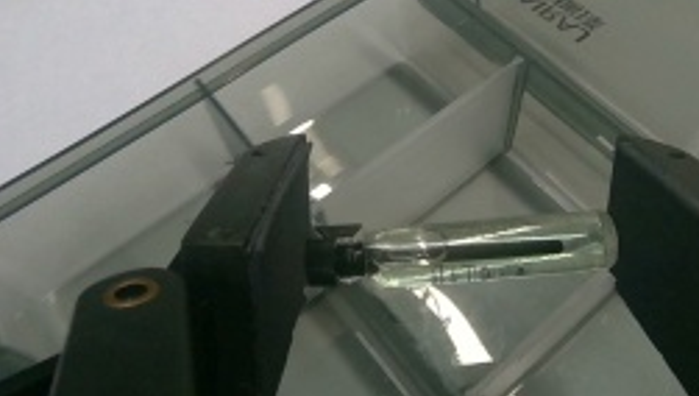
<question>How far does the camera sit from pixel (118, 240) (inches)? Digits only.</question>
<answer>6.8</answer>
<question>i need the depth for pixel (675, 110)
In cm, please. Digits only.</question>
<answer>17.5</answer>
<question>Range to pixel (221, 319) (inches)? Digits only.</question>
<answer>2.8</answer>
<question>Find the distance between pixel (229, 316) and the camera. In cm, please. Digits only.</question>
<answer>7.1</answer>
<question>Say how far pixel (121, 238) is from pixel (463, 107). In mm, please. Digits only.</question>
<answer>101</answer>
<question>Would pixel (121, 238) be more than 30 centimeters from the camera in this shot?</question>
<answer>no</answer>
